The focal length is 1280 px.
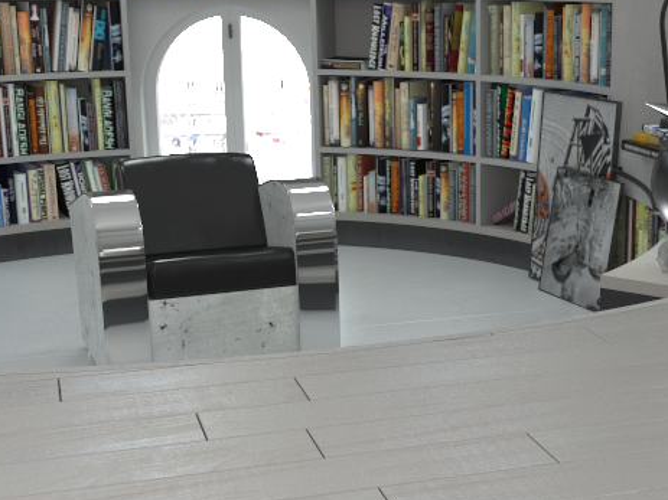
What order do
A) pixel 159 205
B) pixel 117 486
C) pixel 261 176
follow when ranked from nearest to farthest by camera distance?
1. pixel 117 486
2. pixel 159 205
3. pixel 261 176

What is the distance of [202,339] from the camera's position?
175 inches

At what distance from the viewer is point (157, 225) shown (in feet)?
15.6

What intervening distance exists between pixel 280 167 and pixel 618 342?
97.6ft

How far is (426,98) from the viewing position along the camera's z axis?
642cm

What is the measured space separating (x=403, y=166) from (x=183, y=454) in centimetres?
462

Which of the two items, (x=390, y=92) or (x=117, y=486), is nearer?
(x=117, y=486)

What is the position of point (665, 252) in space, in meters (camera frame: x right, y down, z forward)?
(0.98, 0.01, 3.70)

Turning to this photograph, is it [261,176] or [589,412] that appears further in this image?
[261,176]

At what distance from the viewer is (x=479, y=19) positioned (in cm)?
597

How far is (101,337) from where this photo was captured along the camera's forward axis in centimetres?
439

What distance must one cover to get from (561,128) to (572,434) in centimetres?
377

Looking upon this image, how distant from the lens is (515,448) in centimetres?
189

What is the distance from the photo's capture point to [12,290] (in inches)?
232

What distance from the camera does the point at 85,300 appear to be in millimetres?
4719

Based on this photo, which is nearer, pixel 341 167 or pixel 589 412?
pixel 589 412

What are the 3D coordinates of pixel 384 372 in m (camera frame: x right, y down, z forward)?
(0.09, 0.22, 2.27)

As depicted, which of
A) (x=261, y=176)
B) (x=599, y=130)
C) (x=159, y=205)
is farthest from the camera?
(x=261, y=176)

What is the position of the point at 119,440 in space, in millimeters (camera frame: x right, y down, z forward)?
(-326, 291, 1992)

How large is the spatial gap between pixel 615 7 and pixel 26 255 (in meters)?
3.14

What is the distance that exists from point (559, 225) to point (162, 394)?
3559 mm

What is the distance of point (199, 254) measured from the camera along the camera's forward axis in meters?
4.48

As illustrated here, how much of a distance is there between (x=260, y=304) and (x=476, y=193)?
199 cm
